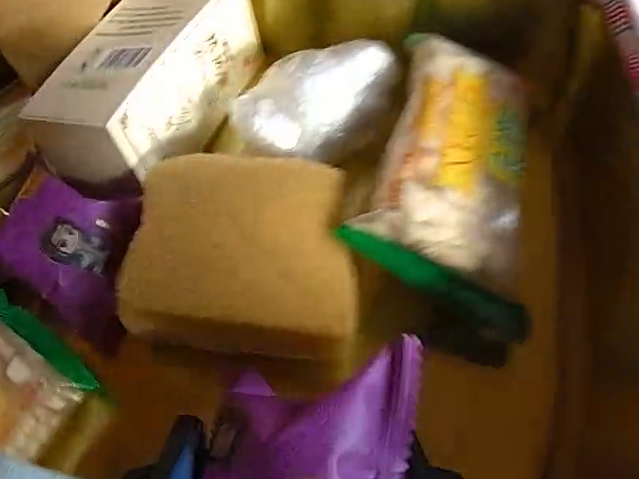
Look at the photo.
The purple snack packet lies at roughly 96 millimetres from the camera.
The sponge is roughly 62 millimetres across.
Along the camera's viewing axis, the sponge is 126 millimetres out.
